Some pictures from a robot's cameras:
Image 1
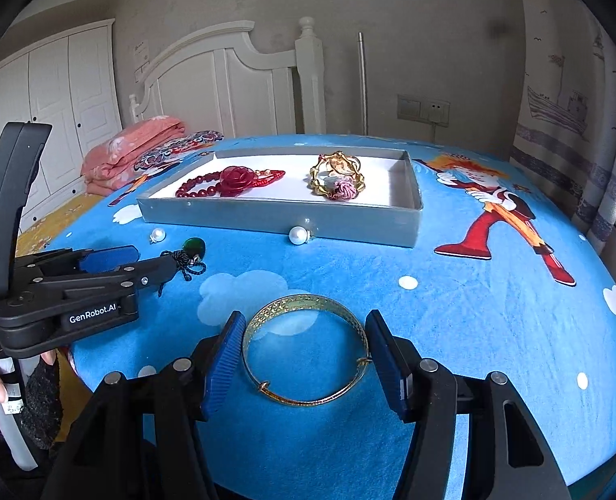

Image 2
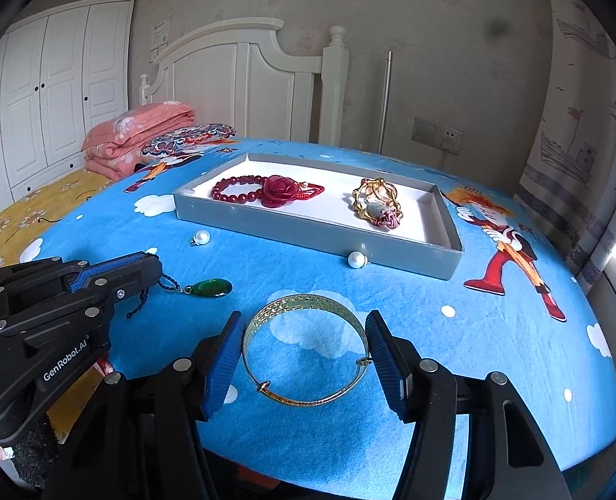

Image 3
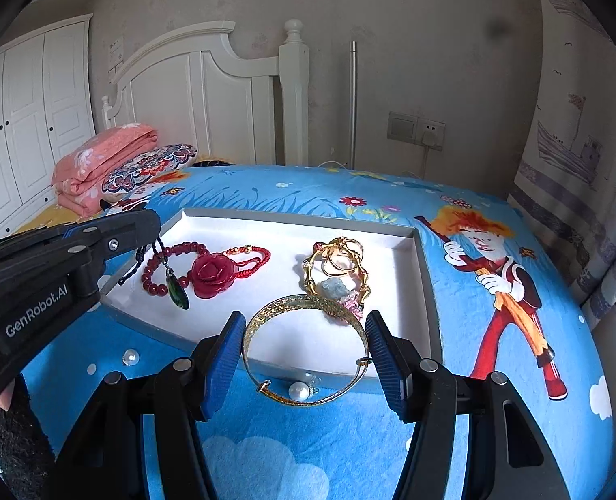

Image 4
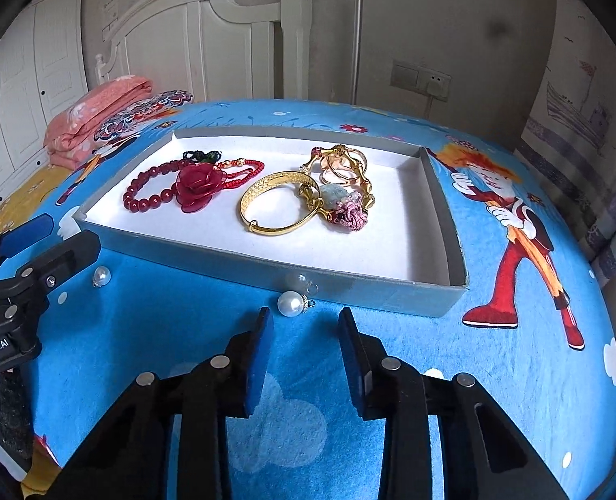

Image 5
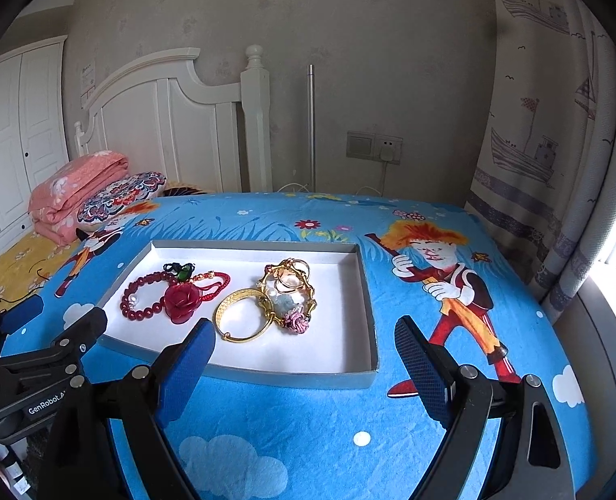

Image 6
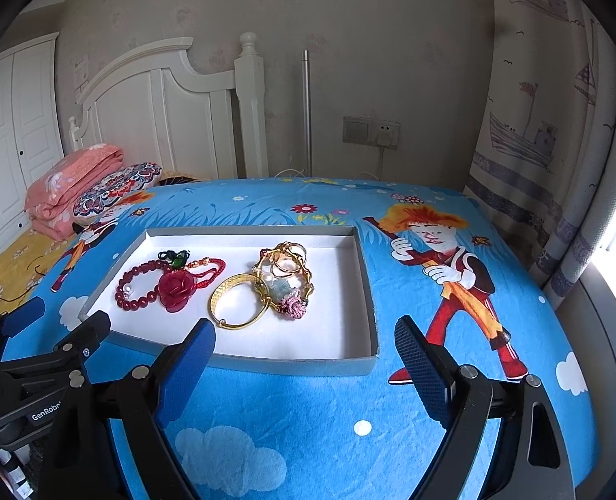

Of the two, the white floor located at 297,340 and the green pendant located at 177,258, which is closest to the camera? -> white floor
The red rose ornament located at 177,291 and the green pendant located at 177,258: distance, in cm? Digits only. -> 7.2
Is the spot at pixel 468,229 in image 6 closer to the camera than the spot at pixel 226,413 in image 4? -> no
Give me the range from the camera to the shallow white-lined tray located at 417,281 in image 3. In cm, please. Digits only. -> 21.7
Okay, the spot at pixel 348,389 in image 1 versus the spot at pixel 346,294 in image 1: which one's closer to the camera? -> spot at pixel 348,389 in image 1
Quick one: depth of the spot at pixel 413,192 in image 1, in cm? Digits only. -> 20.9
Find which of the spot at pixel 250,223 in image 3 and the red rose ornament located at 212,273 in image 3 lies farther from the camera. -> spot at pixel 250,223 in image 3
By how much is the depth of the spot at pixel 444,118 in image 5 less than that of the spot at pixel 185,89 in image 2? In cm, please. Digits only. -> 46.4
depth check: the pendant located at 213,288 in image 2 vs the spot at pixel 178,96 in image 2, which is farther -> spot at pixel 178,96 in image 2
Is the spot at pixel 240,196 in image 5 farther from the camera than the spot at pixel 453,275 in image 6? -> yes
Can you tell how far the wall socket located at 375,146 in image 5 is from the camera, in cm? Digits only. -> 72.0
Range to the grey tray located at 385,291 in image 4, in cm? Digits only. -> 11.8
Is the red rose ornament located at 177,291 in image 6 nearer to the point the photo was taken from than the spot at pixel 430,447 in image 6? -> no
